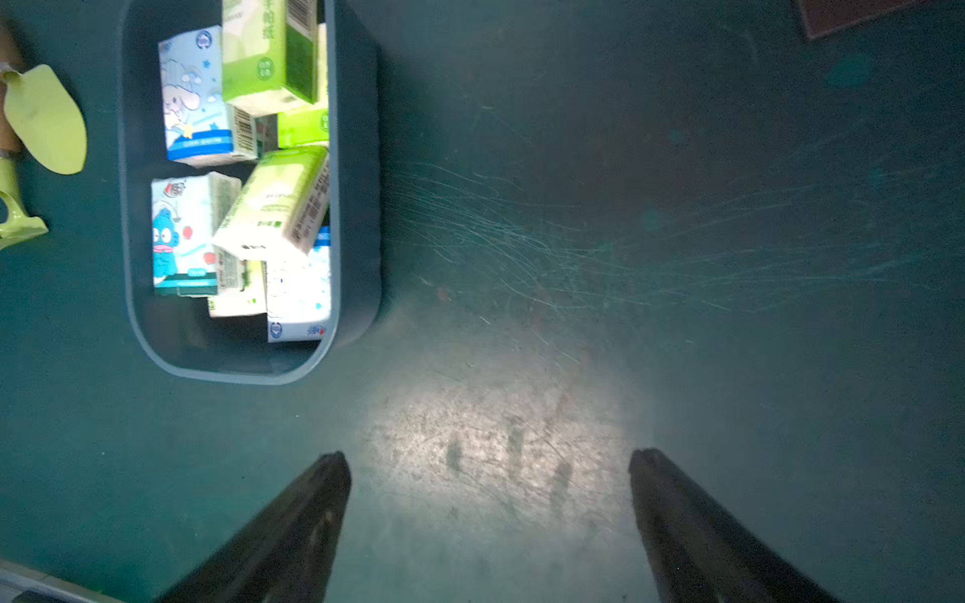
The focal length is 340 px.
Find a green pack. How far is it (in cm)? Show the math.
Pixel: (269, 32)
Endpoints: (222, 58), (315, 58)
Apparent span = 315 − 222 = 93 px
Physical span ≈ 5.6 cm
Distance = focal length × physical span ÷ apparent span = 340 × 5.6 ÷ 93 = 20.5 cm
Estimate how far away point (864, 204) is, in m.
0.181
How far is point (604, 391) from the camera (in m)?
0.215
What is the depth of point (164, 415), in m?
0.305
